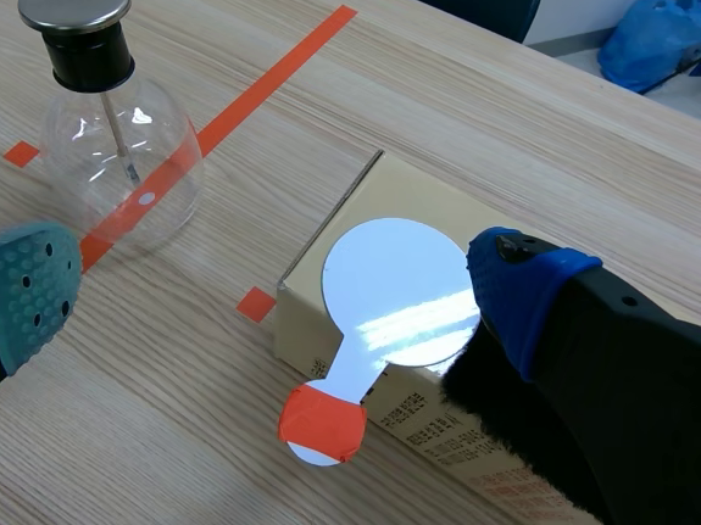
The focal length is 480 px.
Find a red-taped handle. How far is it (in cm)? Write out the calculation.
Location: (323, 422)
Edge pixels: (283, 409), (362, 438)
Apparent size = √((362 − 283)² + (438 − 409)²) = 84 px
True size ≈ 3.1 cm
Distance = focal length × true size ÷ apparent size = 480 × 3.1 ÷ 84 = 17.7 cm
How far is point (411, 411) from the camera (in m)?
0.220
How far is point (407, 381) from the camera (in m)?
0.196
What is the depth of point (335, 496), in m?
0.254
